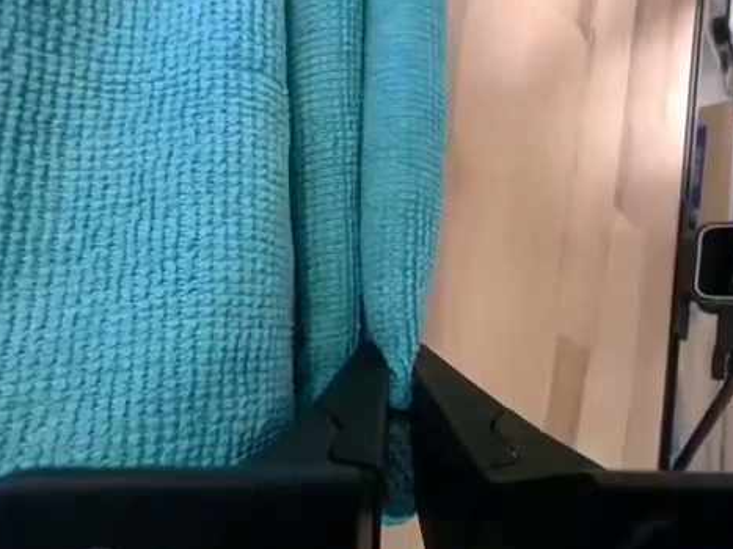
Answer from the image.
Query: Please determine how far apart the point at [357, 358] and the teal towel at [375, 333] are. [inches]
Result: The 3D distance between the point at [357, 358] and the teal towel at [375, 333] comes to 0.3 in.
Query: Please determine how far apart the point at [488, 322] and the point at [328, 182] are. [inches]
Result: The 3D distance between the point at [488, 322] and the point at [328, 182] comes to 3.5 in.
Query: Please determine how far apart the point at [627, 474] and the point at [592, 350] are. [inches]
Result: The 3D distance between the point at [627, 474] and the point at [592, 350] comes to 8.4 in.
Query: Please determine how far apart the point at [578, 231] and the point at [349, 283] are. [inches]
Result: The 3D distance between the point at [578, 231] and the point at [349, 283] comes to 5.9 in.
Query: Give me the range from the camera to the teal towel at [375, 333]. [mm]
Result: The distance between the lens and the teal towel at [375, 333] is 99 mm.
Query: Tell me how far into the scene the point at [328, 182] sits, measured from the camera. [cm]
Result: In this image, the depth of the point at [328, 182] is roughly 10.5 cm.
